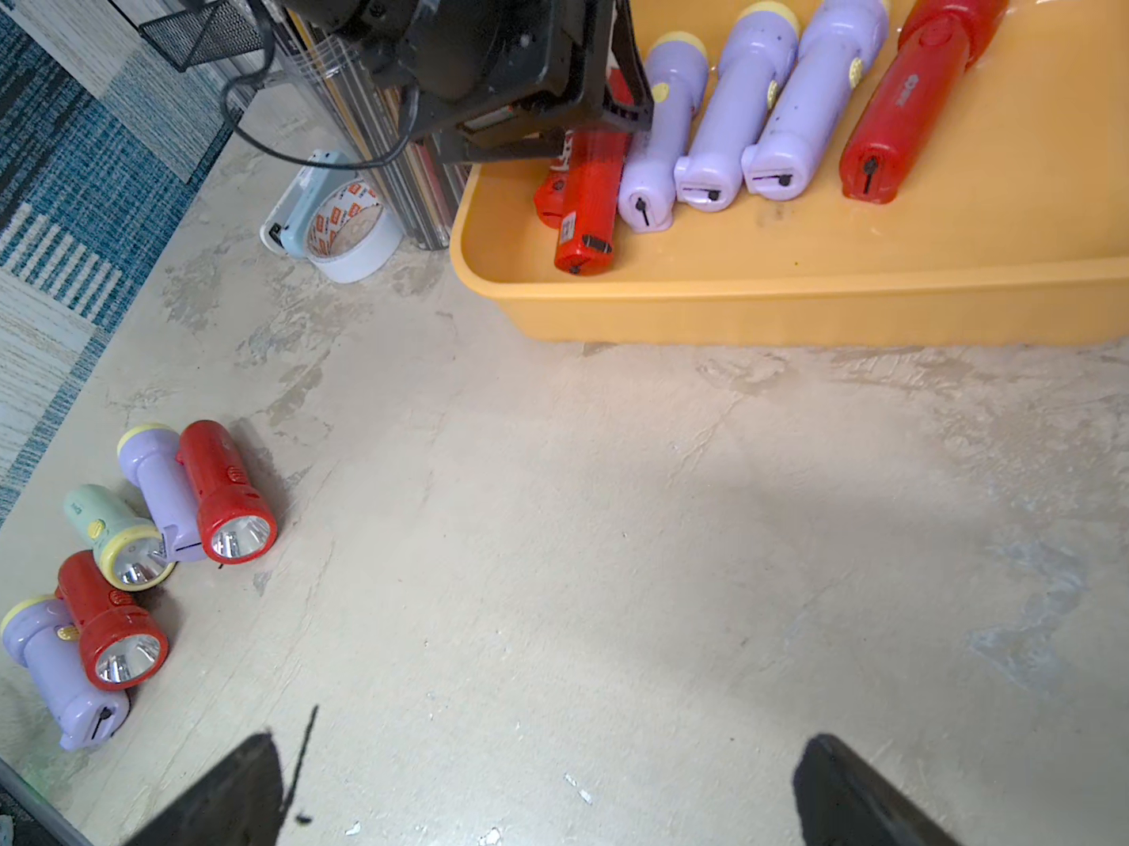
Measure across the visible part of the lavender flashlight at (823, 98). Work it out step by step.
True size ≈ 3.6 cm
Endpoints: (788, 81), (844, 109)
Size in the image = √((844 − 788)² + (109 − 81)²) = 63 px
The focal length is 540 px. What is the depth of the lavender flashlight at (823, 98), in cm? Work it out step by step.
Distance = focal length × true size ÷ size in the image = 540 × 3.6 ÷ 63 = 30.9 cm
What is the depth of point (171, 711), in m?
0.364
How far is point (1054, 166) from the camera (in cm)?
27.8
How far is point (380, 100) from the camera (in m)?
0.346
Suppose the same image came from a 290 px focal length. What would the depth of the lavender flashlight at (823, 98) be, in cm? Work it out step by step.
Distance = focal length × true size ÷ size in the image = 290 × 3.6 ÷ 63 = 16.6 cm
